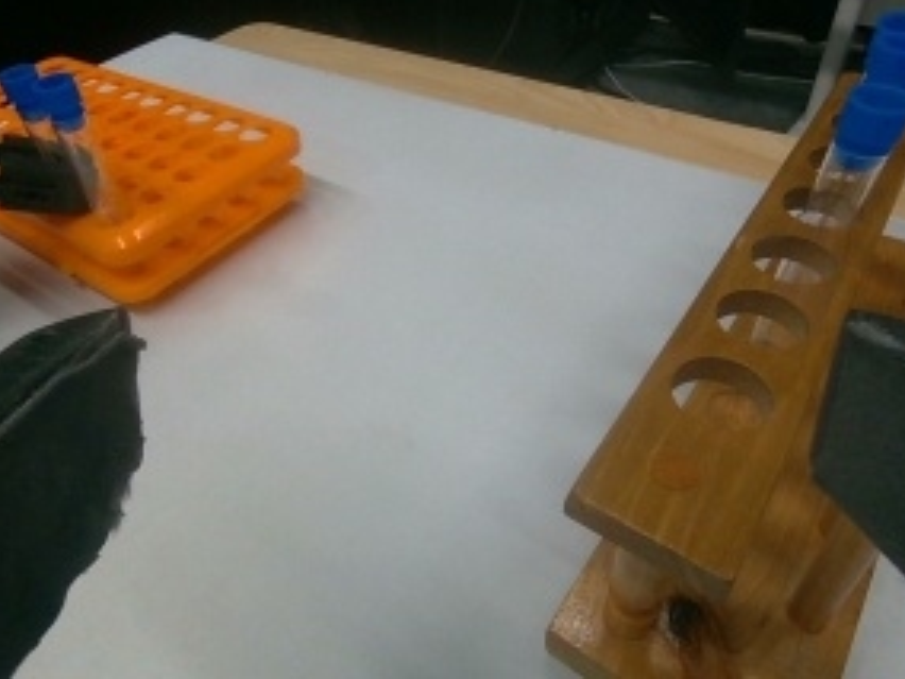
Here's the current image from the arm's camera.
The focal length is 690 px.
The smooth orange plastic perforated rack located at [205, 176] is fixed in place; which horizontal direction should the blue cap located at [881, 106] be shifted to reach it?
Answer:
Left
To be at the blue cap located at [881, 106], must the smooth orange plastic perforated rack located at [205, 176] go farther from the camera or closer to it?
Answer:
Closer
